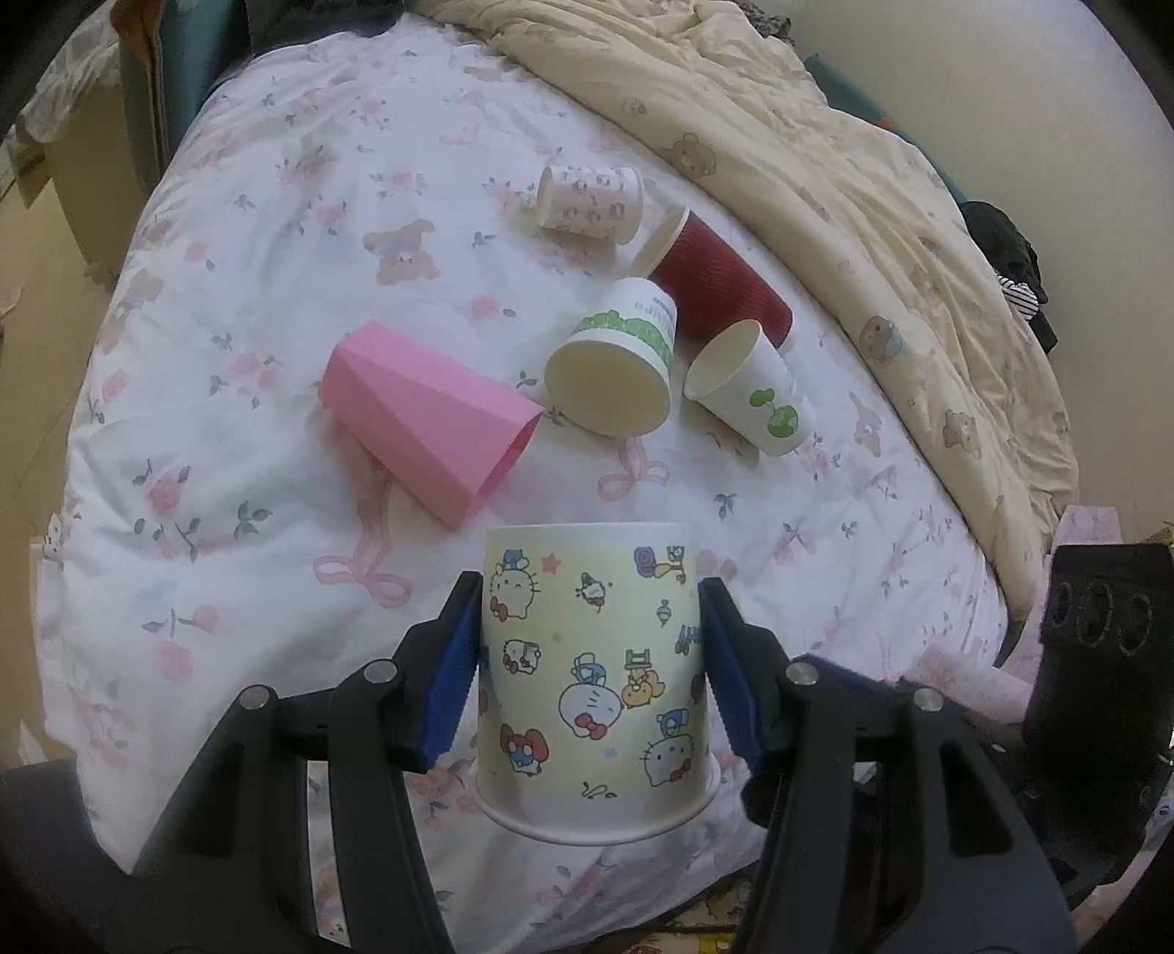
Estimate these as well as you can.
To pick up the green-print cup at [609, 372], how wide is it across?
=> Probably around 6.3 cm.
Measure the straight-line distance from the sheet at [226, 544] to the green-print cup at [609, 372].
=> Close to 21.5 cm.
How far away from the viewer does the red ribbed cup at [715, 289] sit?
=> Depth: 29.0 cm.
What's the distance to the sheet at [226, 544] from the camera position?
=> The sheet at [226, 544] sits about 16.3 cm away.
